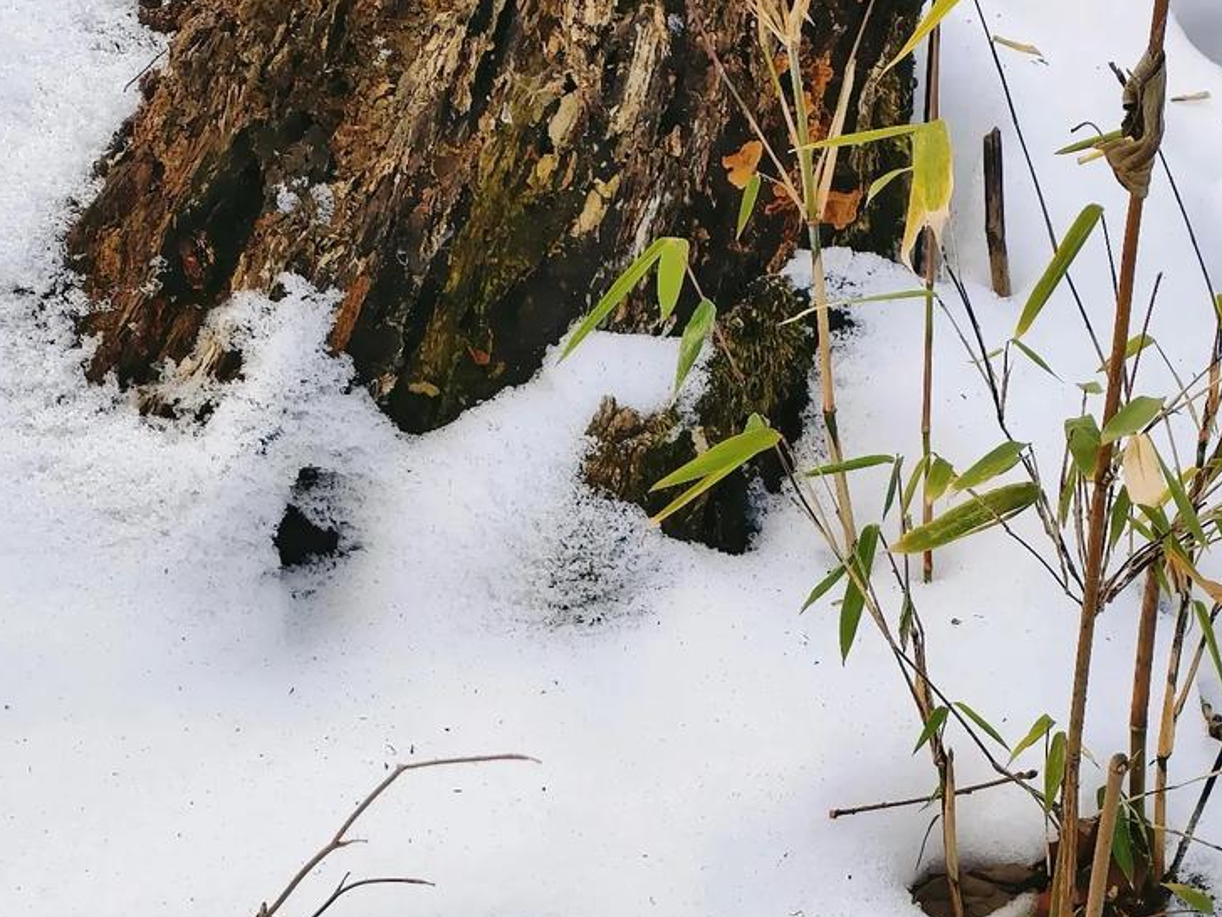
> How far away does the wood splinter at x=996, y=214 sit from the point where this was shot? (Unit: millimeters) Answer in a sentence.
Along the camera's viewing axis, the wood splinter at x=996, y=214 is 1359 millimeters out.
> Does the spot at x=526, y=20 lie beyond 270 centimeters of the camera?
No.
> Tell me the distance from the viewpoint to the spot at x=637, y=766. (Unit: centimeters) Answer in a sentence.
The distance from the camera to the spot at x=637, y=766 is 106.3 centimeters.
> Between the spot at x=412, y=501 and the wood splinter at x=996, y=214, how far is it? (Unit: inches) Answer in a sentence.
The real-world distance between the wood splinter at x=996, y=214 and the spot at x=412, y=501 is approximately 20.2 inches.
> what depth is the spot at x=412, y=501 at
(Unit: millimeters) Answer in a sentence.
The spot at x=412, y=501 is at a depth of 1147 millimeters.
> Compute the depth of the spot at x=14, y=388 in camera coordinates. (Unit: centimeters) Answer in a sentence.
The spot at x=14, y=388 lies at roughly 114.2 centimeters from the camera.
